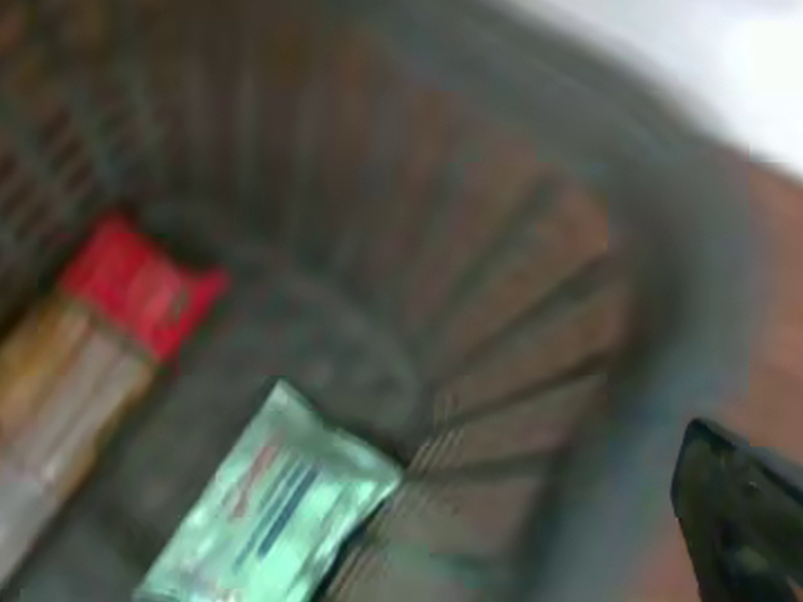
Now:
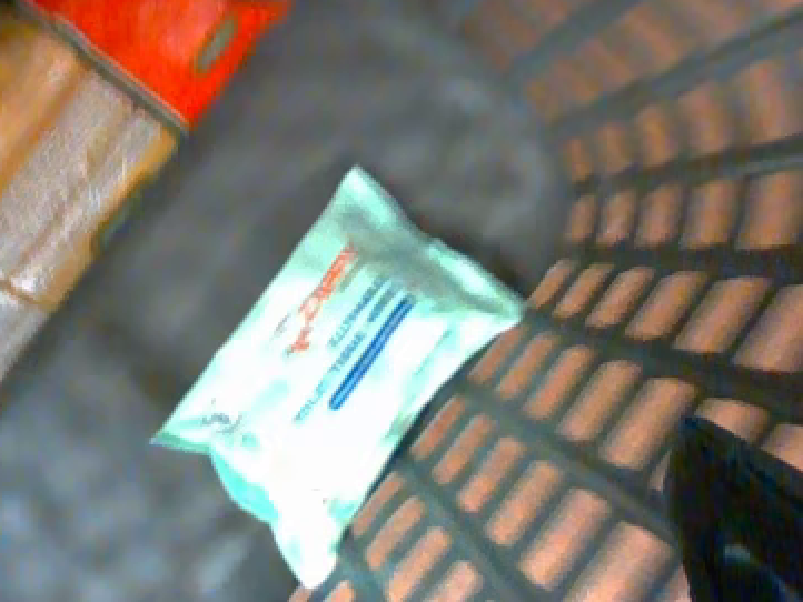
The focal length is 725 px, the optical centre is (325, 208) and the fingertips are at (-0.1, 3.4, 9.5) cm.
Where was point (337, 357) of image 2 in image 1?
[264, 517]
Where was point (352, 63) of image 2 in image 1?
[274, 312]
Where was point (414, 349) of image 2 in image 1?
[318, 506]
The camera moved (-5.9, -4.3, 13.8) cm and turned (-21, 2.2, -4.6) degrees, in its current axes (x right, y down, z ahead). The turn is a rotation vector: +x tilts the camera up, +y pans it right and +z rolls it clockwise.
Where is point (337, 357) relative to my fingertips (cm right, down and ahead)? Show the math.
In image 1: (264, 517)
Lens distortion: small
Without the rotation = (264, 517) rotated by (21, -2.2, 4.6) degrees = (229, 229)
Parallax in y = 229 - 357 = -128 px
Pixels from centre = 229 - 208 = 21 px
Depth = (focal length · move down - pixels from centre · move ahead) / parallax = (725 · (-4.3) - 21 · 13.8) / (-128) = (-3117.5 - 289.8) / (-128) = -3407.3 / (-128) = 26.6 cm
Right of the camera = (x - centre x) · depth / focal length = (337 - 325) · 26.6 / 725 = 0.4 cm
Down from the camera = (y - centre y) · depth / focal length = (357 - 208) · 26.6 / 725 = 5.5 cm
From the fingertips = (right, down, depth) - fingertips = (0.4, 5.5, 26.6) - (-0.1, 3.4, 9.5) = (0.5, 2.1, 17.1) cm
Between the fingers? no
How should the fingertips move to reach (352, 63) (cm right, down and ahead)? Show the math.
In image 1: (274, 312)
Lens distortion: small
Without the rotation = (274, 312) rotated by (21, -2.2, 4.6) degrees = (247, 37)
Parallax in x = 247 - 352 = -105 px
Pixels from centre = 247 - 325 = -78 px
Depth = (focal length · move right - pixels from centre · move ahead) / parallax = (725 · (-5.9) - (-78) · 13.8) / (-105) = (-4277.5 - (-1076.4)) / (-105) = -3201.1 / (-105) = 30.5 cm
Right of the camera = (x - centre x) · depth / focal length = (352 - 325) · 30.5 / 725 = 1.1 cm
Down from the camera = (y - centre y) · depth / focal length = (63 - 208) · 30.5 / 725 = -6.1 cm
From the fingertips = (right, down, depth) - fingertips = (1.1, -6.1, 30.5) - (-0.1, 3.4, 9.5) = (1.2, -9.5, 21.0) cm
Between the fingers? no
